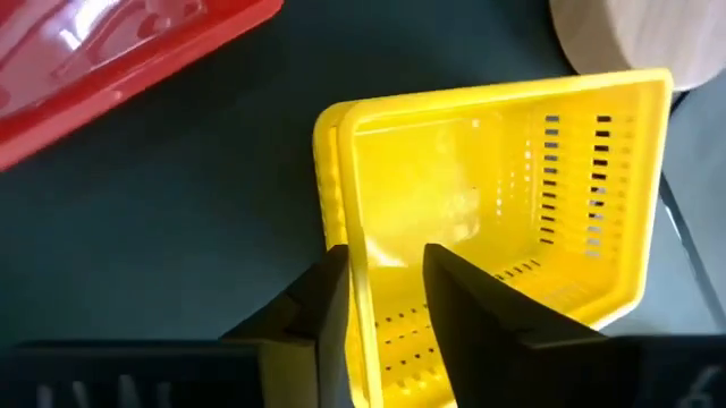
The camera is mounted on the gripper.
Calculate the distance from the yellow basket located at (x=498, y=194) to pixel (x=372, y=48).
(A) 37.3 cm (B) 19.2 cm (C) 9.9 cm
(C)
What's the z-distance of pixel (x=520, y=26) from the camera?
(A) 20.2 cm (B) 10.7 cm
(A)
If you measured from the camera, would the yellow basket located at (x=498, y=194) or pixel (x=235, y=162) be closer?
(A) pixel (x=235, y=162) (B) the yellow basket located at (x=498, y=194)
(A)
